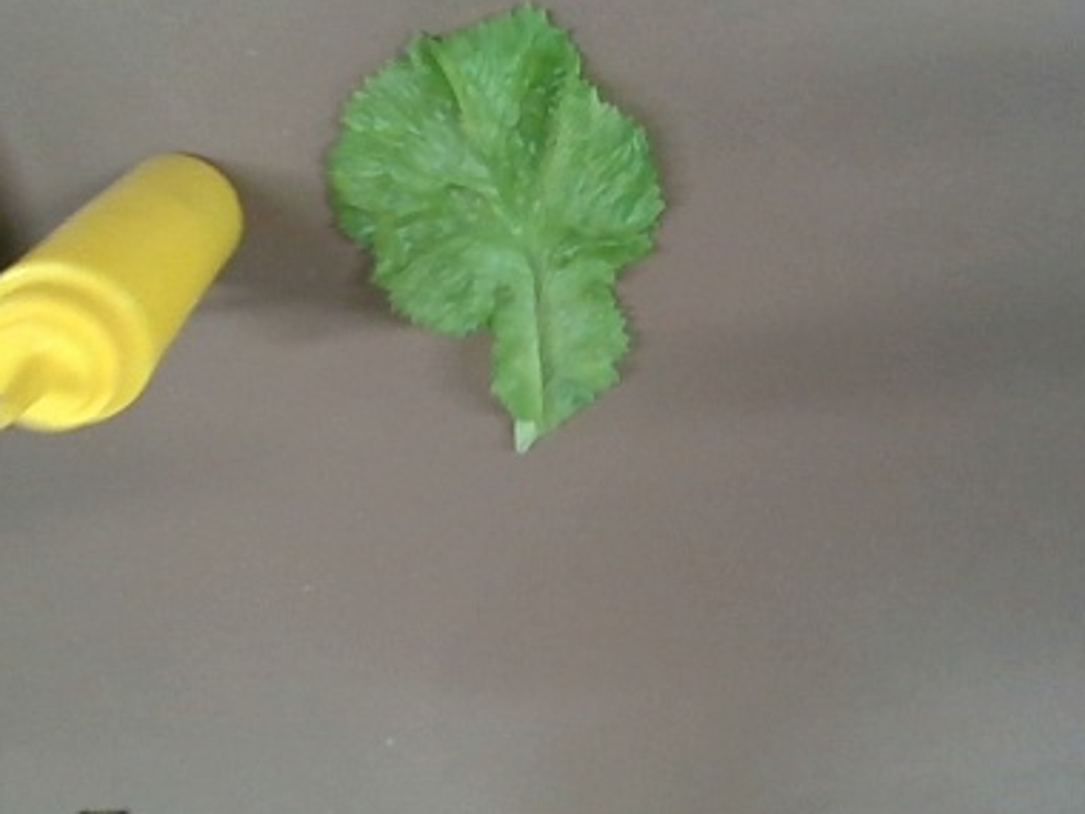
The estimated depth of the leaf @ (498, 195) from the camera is 40.7 centimetres.
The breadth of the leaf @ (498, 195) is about 10.9 centimetres.
